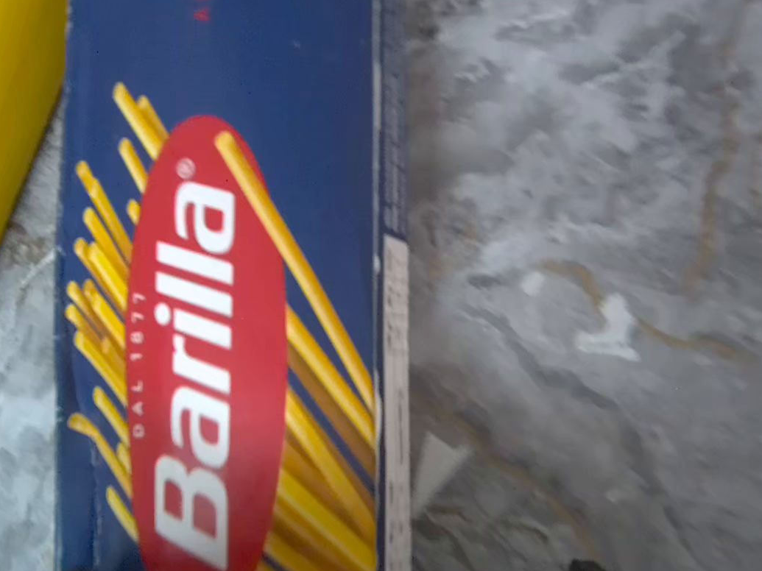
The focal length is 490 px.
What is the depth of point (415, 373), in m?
0.117
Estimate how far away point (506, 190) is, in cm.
11.6
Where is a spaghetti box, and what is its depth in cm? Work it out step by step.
Position in the image: (233, 208)
Edges: (57, 320), (406, 320)
Apparent size = 406 − 57 = 349 px
Physical size ≈ 6.7 cm
Distance from the camera = focal length × physical size ÷ apparent size = 490 × 6.7 ÷ 349 = 9.4 cm
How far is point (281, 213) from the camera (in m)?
0.087
